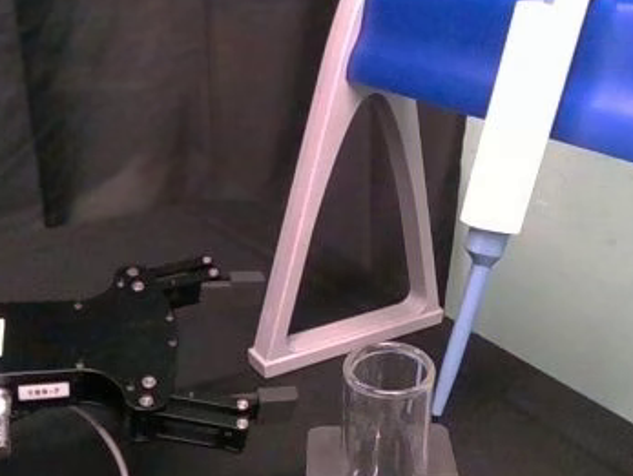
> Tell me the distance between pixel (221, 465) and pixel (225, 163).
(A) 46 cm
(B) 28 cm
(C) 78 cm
(A) 46 cm
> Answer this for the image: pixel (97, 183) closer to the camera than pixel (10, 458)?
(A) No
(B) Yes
(A) No
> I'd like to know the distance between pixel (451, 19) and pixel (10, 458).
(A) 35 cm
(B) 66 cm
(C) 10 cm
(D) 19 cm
(A) 35 cm
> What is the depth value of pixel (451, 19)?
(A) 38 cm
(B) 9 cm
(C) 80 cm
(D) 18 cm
(A) 38 cm
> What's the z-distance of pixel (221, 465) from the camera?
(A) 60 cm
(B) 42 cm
(B) 42 cm
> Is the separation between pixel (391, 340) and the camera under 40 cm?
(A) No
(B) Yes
(A) No
